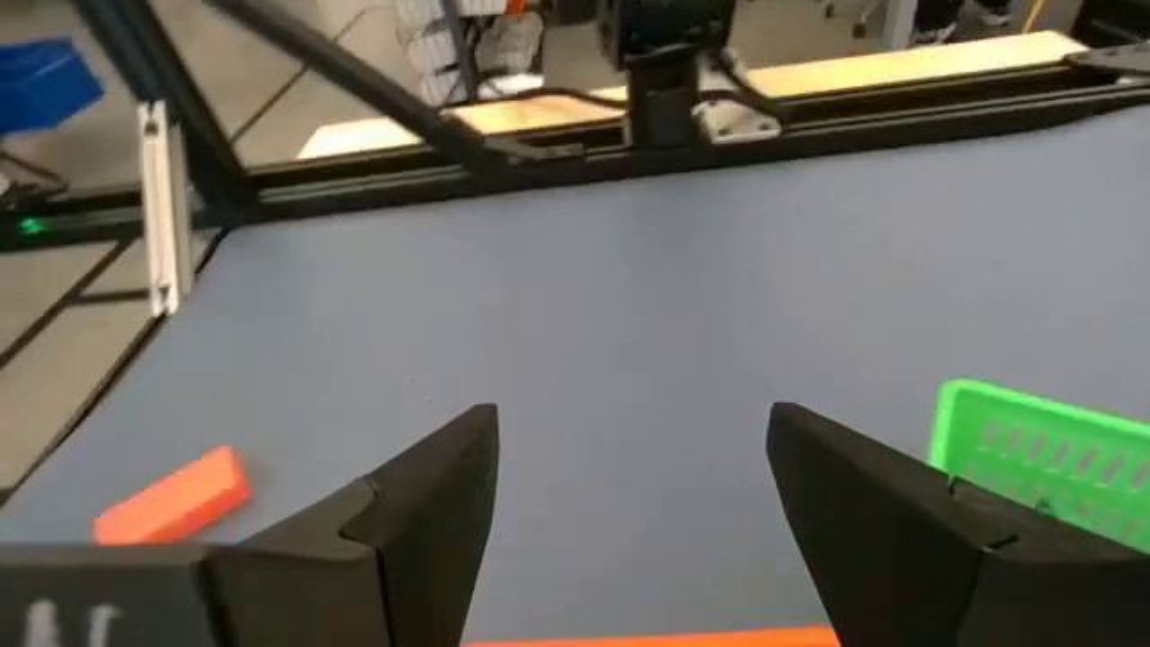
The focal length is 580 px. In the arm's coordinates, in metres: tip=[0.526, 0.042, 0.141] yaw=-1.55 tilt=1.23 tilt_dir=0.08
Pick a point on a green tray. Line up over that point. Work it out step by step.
Green tray: at (1055, 455)
Where the gripper would land: below the image
Error right in the image ≈ 0.137 m
Error up in the image ≈ 0.049 m
Image right, in the arm's axes = (cos(yaw), sin(yaw)) = (cos(-1.55), sin(-1.55)) = (0.021, -1.000)
Image up, in the arm's axes = (-sin(yaw), cos(yaw)) = (1.000, 0.021)
Move = error right * image right + error up * image up = 0.137 * (0.021, -1.000) + 0.049 * (1.000, 0.021) = (0.052, -0.136) m
Goal = tip + move = (0.526, 0.042) + (0.052, -0.136) = (0.578, -0.094) m
Length of the move = sqrt(0.052^2 + (-0.136)^2) = 0.146 m
Lined up already (within 0.02 m)? 0.146 >= 0.02, so no
